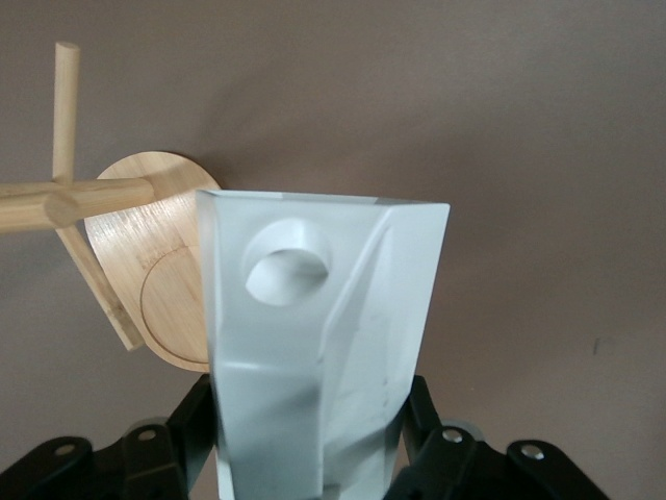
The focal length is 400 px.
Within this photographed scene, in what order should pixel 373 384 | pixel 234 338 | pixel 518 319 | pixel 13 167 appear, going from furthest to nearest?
pixel 518 319 → pixel 13 167 → pixel 373 384 → pixel 234 338

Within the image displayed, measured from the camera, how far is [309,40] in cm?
35.9

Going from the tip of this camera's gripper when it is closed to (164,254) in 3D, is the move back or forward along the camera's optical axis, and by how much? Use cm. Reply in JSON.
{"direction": "forward", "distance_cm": 21.0}

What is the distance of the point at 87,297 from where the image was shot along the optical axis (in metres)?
0.388

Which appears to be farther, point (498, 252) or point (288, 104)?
point (498, 252)

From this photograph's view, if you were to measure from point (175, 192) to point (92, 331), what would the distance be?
0.166 meters

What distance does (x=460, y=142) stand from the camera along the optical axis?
1.272ft

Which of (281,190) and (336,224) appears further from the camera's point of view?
(281,190)

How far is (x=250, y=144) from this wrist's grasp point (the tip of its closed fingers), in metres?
0.274

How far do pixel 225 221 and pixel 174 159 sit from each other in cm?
28.2

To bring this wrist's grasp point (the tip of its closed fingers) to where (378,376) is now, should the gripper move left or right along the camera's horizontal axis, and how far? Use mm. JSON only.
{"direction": "right", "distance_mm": 24}

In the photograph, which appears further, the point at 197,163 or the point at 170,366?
the point at 170,366

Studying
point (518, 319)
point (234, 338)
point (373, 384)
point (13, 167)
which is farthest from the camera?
point (518, 319)

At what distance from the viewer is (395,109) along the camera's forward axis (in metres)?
0.377

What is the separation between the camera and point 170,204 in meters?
0.366

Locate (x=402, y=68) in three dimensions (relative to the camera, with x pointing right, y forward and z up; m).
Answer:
(0.061, 0.370, 0.172)

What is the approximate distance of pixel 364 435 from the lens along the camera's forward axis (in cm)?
13.4

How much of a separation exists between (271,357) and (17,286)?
0.396m

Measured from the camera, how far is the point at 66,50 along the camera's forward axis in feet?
0.635

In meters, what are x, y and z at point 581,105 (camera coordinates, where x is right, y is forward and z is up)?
(0.239, 0.390, 0.145)

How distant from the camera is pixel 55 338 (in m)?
0.393

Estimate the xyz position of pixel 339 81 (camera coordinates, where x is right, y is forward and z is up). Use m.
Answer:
(0.003, 0.368, 0.158)

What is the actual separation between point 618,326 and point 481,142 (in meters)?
0.260

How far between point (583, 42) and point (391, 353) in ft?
1.322

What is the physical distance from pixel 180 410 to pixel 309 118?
0.995ft

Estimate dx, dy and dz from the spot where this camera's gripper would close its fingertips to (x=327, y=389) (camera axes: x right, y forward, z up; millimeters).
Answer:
(8, -49, 24)

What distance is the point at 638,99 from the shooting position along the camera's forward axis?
1.291 ft
